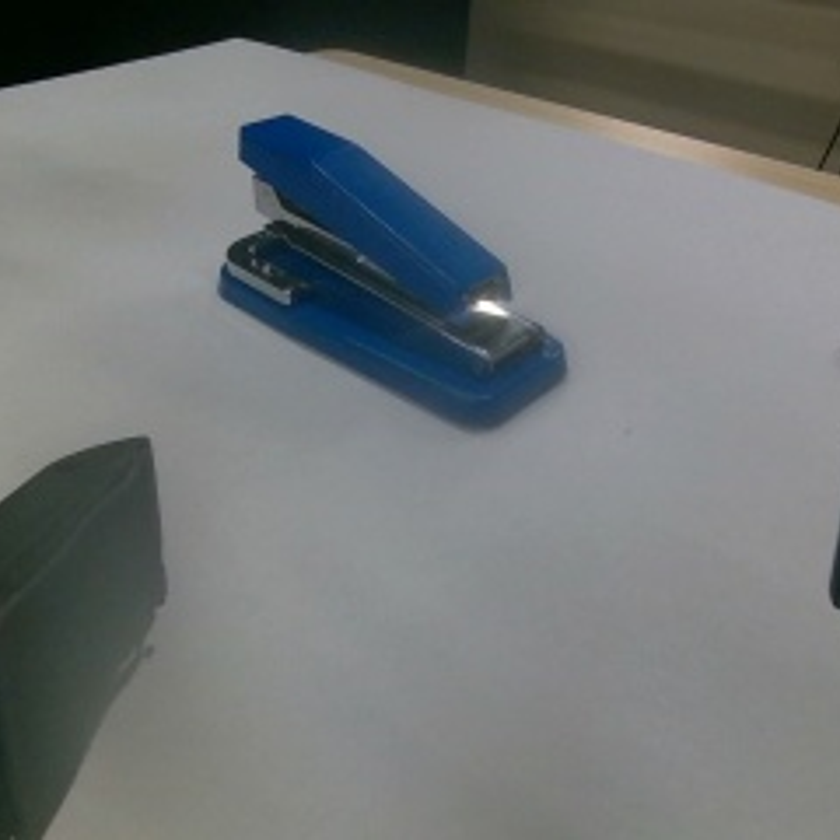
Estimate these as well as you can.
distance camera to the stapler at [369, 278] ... 25.3 cm.
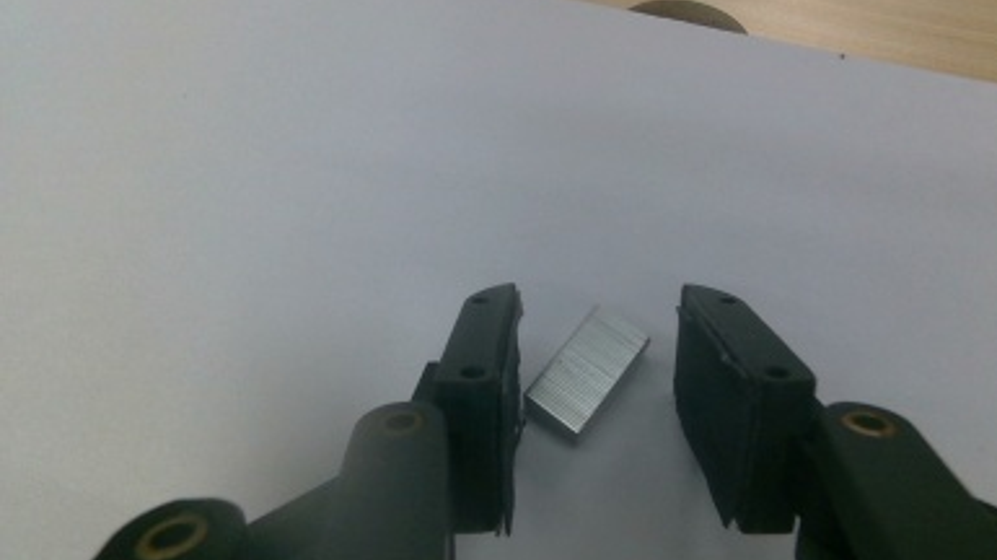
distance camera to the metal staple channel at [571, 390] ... 10.7 cm.
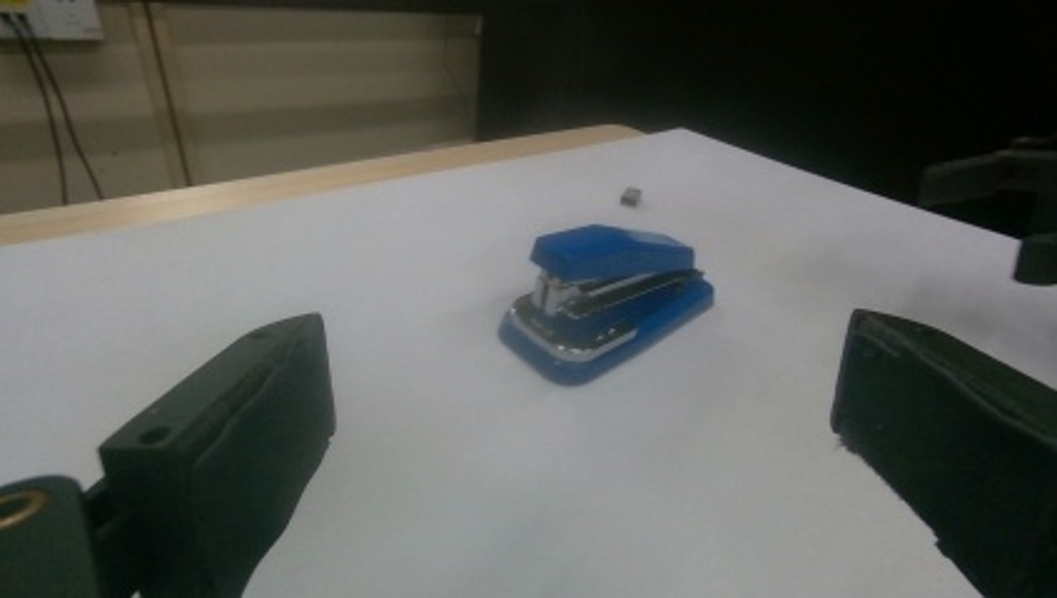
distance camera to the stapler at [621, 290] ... 27.8 cm.
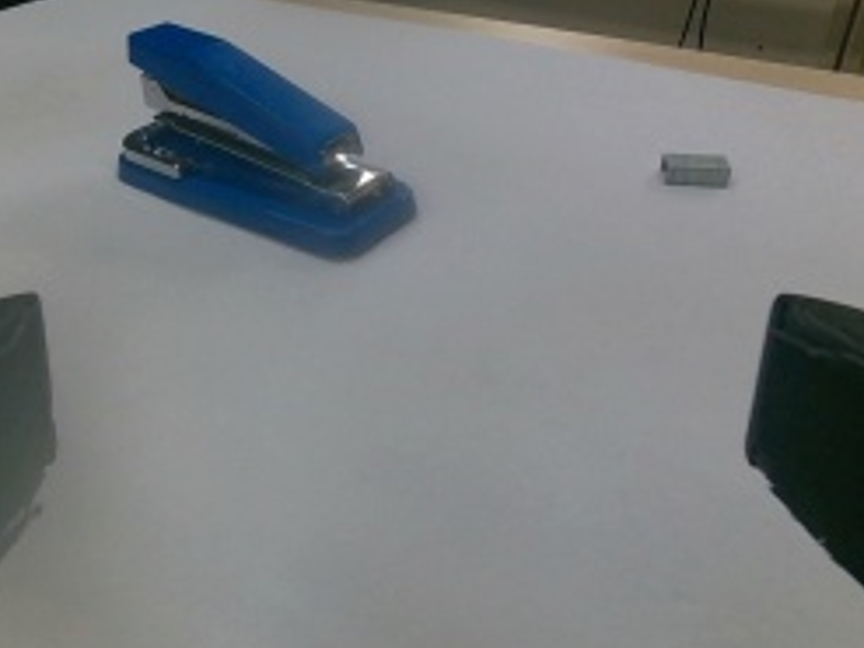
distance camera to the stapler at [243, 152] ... 29.7 cm.
